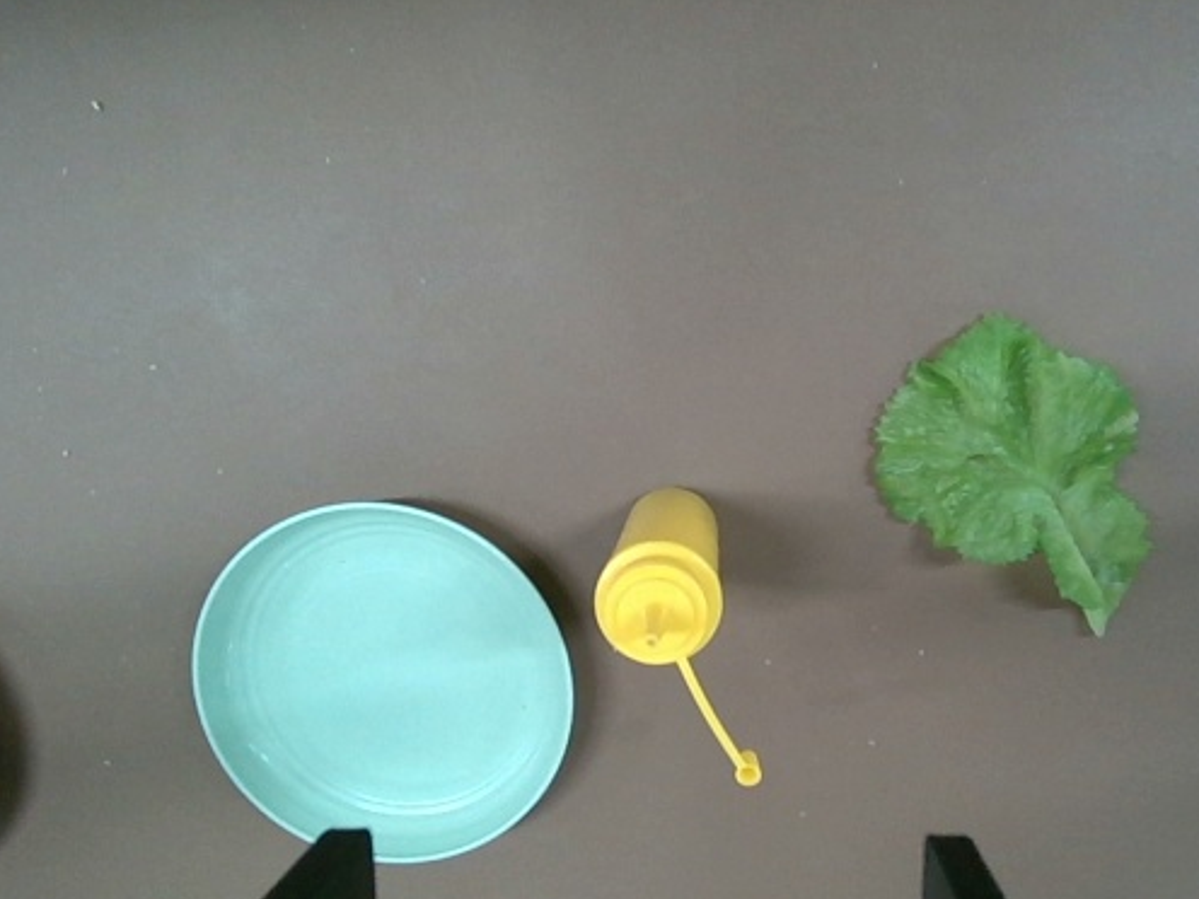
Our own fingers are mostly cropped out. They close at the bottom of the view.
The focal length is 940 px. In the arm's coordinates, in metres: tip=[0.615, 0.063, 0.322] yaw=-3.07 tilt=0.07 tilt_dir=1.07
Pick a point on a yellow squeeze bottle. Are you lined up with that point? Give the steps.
Yellow squeeze bottle: at (656, 590)
Spot straight below the gripper: (704, 591)
Error right in the image ≈ -0.016 m
Error up in the image ≈ 0.002 m
Image right, in the arm's axes = (cos(yaw), sin(yaw)) = (cos(-3.07), sin(-3.07)) = (-0.997, -0.072)
Image up, in the arm's axes = (-sin(yaw), cos(yaw)) = (0.072, -0.997)
Move = error right · image right + error up · image up = -0.016 · (-0.997, -0.072) + 0.002 · (0.072, -0.997) = (0.016, -0.001) m
New position = tip + move = (0.615, 0.063) + (0.016, -0.001) = (0.631, 0.062) m
Distance to move = √(0.016² + (-0.001)²) = 0.016 m
Lined up (within 0.02 m)? 0.016 < 0.02, so yes
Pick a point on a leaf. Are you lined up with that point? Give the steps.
Leaf: at (1006, 433)
Spot straight below the gripper: (704, 591)
Error right in the image ≈ 0.144 m
Error up in the image ≈ 0.045 m
Image right, in the arm's axes = (cos(yaw), sin(yaw)) = (cos(-3.07), sin(-3.07)) = (-0.997, -0.072)
Image up, in the arm's axes = (-sin(yaw), cos(yaw)) = (0.072, -0.997)
Move = error right · image right + error up · image up = 0.144 · (-0.997, -0.072) + 0.045 · (0.072, -0.997) = (-0.140, -0.055) m
New position = tip + move = (0.615, 0.063) + (-0.140, -0.055) = (0.475, 0.008) m
Distance to move = √((-0.140)² + (-0.055)²) = 0.150 m
Lined up (within 0.02 m)? 0.150 ≥ 0.02, so no
